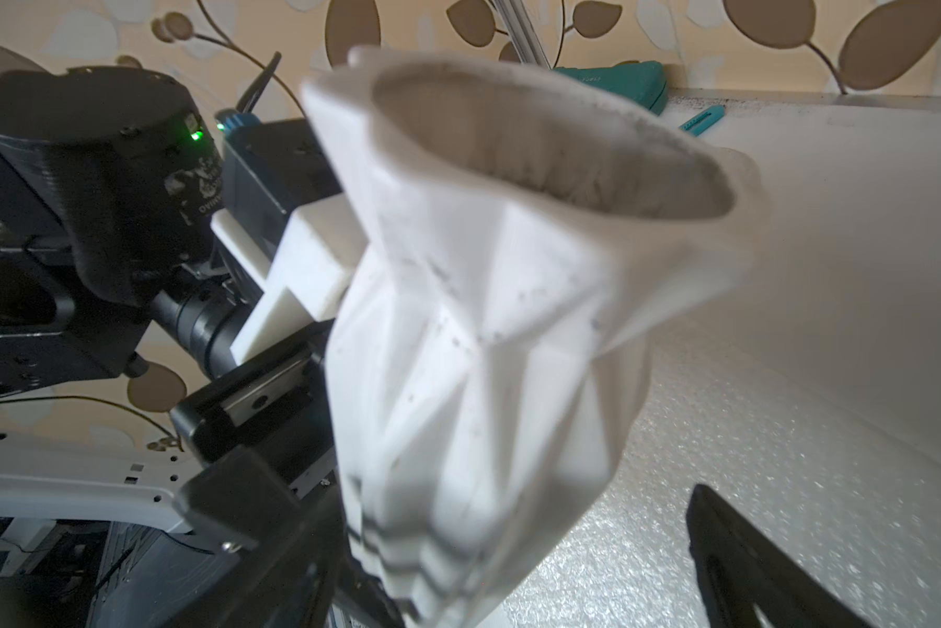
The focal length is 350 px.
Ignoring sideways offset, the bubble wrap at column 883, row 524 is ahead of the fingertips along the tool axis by 8 centimeters.
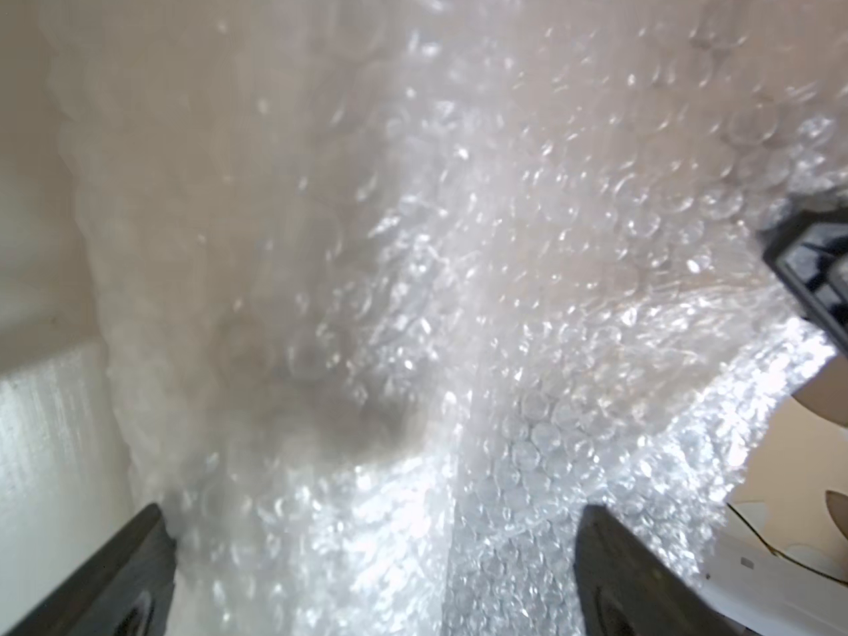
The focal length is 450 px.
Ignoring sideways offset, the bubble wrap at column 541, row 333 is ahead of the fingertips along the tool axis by 5 centimeters.
